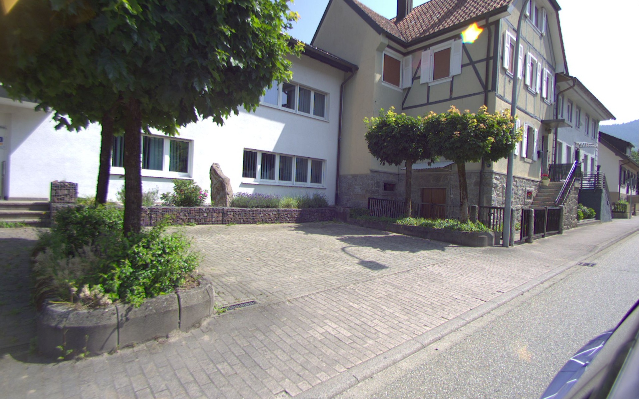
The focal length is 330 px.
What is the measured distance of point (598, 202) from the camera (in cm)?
1854

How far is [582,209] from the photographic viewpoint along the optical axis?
17.3 m

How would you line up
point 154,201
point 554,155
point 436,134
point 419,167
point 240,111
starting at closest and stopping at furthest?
point 240,111 → point 436,134 → point 154,201 → point 419,167 → point 554,155

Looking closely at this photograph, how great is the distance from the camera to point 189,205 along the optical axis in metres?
9.75

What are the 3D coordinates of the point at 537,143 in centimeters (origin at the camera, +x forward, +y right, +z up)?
(1457, 981, 221)

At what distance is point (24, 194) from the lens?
26.3 ft

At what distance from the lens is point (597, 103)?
19.9 metres

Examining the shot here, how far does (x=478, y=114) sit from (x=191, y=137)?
1020 centimetres

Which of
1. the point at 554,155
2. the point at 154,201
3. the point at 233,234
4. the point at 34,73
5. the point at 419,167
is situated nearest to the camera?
the point at 34,73

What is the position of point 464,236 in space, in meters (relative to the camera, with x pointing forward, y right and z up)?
(8.89, 4.02, -1.07)

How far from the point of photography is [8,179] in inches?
313

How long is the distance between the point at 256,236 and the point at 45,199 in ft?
17.5

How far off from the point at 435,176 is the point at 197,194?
9.21 meters

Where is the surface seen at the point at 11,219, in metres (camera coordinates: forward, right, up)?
(7.14, -6.56, -0.49)

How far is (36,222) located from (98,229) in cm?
125

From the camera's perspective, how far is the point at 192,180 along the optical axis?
10746 mm

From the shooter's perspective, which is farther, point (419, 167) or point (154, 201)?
point (419, 167)

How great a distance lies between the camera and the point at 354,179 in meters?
14.4

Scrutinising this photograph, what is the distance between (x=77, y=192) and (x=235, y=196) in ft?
14.2

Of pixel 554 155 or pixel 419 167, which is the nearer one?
pixel 419 167

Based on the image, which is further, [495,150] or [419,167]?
[419,167]

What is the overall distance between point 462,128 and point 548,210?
5.59 m

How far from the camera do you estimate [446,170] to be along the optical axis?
13.1 m
